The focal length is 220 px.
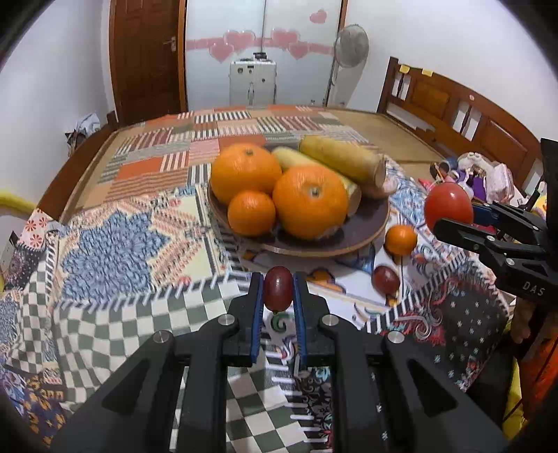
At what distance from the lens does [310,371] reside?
0.382 feet

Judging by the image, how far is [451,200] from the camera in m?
0.123

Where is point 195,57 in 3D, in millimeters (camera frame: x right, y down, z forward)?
(-738, -1467, 1347)

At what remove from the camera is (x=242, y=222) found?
0.153 metres

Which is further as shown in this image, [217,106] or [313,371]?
[217,106]

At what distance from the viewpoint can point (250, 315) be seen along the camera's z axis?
0.269 feet

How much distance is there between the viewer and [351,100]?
1.771 m

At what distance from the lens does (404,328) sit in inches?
5.35

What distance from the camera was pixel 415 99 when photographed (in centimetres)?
107.5

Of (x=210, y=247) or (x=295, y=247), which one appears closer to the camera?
(x=295, y=247)

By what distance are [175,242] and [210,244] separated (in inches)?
1.42

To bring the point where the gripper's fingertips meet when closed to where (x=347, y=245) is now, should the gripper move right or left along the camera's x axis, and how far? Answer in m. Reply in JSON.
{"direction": "right", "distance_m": 0.056}

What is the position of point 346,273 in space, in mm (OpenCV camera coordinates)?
(57, 42, 176)

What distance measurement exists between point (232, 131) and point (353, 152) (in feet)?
2.476

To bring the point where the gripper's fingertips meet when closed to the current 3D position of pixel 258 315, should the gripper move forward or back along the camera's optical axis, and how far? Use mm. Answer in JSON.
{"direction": "back", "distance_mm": 47}

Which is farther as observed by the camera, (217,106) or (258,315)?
(217,106)

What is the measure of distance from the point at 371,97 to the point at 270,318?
1956 millimetres

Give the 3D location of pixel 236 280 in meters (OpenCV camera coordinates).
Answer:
(-0.035, 0.045, 0.166)

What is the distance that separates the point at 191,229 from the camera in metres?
0.202

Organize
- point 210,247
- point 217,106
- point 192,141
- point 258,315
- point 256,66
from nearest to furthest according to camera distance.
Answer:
point 258,315 < point 210,247 < point 192,141 < point 256,66 < point 217,106

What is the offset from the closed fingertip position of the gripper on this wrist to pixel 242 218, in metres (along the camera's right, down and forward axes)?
(-0.026, -0.039, 0.022)

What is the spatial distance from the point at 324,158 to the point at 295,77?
2.064 meters

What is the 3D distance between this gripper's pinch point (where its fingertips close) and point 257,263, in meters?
0.052

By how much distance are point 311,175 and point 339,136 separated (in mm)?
857

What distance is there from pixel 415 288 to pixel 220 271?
178 millimetres

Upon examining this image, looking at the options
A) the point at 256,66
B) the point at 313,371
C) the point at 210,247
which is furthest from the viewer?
the point at 256,66

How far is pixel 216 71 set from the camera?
1.510 m
